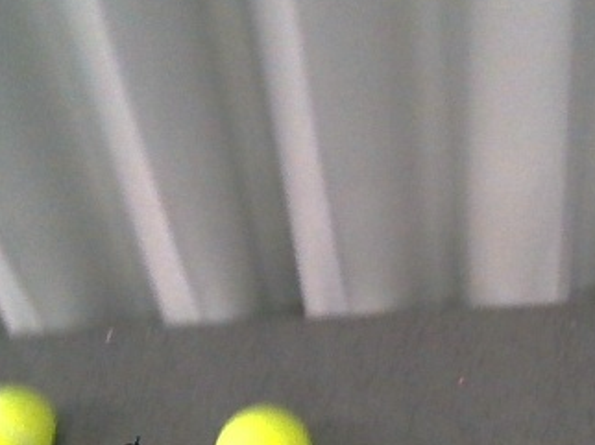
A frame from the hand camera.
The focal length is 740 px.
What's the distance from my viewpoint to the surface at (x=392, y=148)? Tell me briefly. Estimated at 59.9 cm.
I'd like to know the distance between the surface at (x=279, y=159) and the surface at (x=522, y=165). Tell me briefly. Estimated: 19.7 cm.
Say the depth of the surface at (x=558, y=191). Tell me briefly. Depth: 59.1 cm.
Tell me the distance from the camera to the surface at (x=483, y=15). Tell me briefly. 53.9 cm or so.
